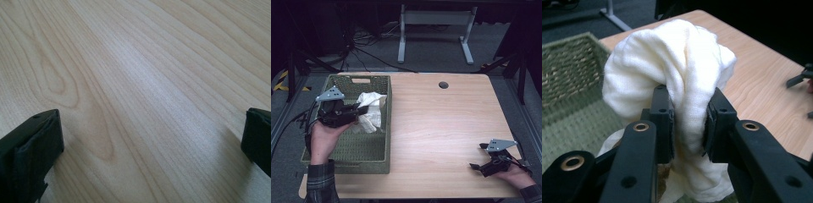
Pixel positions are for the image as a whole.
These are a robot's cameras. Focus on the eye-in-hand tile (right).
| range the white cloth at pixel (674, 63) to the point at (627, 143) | 5.1 centimeters |
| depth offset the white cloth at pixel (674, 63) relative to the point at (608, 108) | -24.5 centimeters |
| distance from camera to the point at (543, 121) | 30.3 centimeters |
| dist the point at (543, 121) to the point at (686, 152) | 30.8 centimeters |
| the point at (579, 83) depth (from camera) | 34.1 centimeters |
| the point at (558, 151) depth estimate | 27.6 centimeters |
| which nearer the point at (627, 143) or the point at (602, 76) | the point at (627, 143) |
